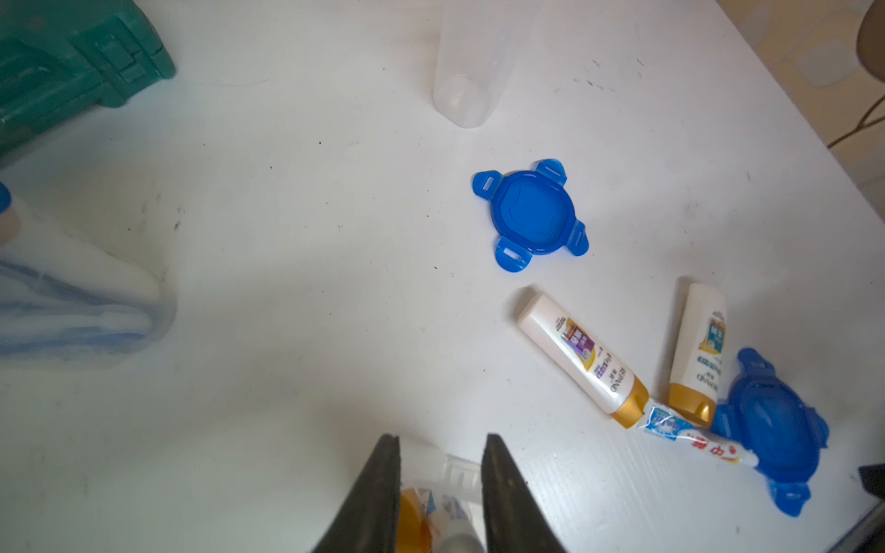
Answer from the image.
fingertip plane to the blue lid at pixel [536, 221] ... 22.8cm
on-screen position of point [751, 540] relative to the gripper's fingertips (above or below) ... below
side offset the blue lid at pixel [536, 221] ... 9.3cm to the right
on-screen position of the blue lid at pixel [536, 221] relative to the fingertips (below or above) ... above
